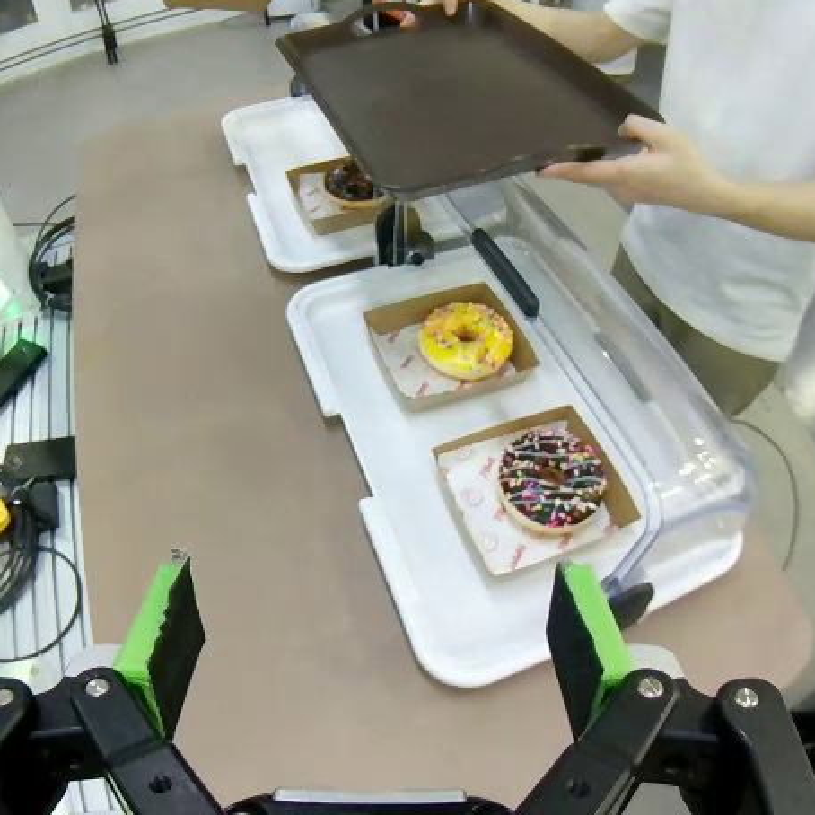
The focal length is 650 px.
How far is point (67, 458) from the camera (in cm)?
79.2
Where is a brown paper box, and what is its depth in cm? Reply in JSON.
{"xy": [411, 311], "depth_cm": 68.5}
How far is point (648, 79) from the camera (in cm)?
304.5
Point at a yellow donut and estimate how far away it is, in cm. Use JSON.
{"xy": [464, 338], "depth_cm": 65.3}
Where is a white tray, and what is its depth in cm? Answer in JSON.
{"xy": [473, 622], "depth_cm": 48.7}
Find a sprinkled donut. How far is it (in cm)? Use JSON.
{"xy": [552, 474], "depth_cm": 52.6}
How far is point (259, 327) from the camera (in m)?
0.72
